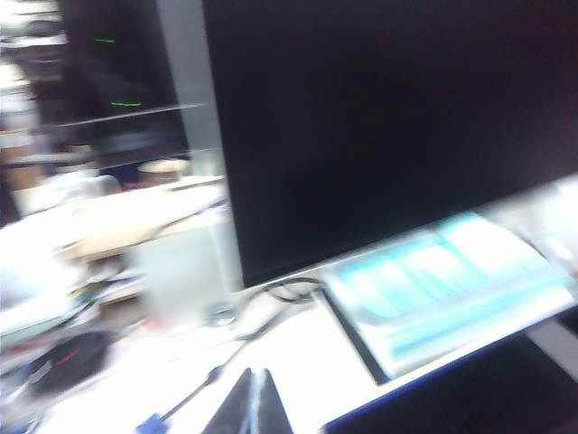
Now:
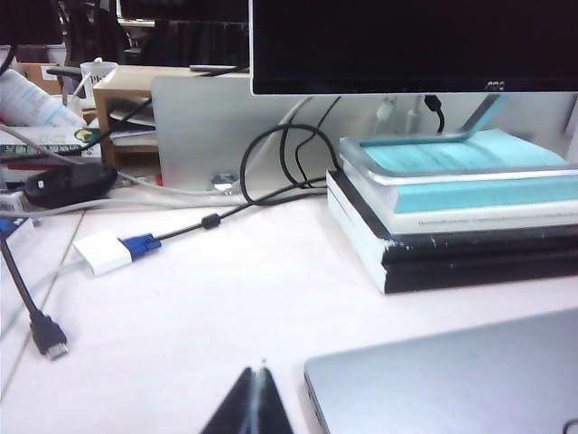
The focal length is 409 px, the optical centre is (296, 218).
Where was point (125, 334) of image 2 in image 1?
out of view
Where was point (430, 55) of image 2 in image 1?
[396, 214]
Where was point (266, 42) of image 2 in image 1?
[242, 252]
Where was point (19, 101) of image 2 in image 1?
[2, 280]
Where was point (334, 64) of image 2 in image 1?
[308, 248]
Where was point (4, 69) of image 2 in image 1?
out of view
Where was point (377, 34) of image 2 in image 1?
[343, 215]
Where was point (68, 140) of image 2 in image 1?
[61, 309]
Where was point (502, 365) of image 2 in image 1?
out of view
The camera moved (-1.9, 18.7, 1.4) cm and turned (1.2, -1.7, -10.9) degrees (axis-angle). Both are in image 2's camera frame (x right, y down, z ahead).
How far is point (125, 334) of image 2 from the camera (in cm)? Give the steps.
In image 1: out of view, so can't triangulate
Depth by eye ~ 35.4 cm
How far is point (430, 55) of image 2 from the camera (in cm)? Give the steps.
In image 1: (396, 214)
Lens distortion: small
Without the rotation = (396, 214) rotated by (-1.2, 1.7, 10.9) degrees = (407, 243)
Parallax in y = 243 - 55 = 188 px
Pixels from centre = 243 - 218 = 25 px
Depth = (focal length * move down - pixels from centre * move ahead) / parallax = (409 * 18.7 - 25 * 1.4) / 188 = (7648.3 - 35) / 188 = 7613.3 / 188 = 40.5 cm
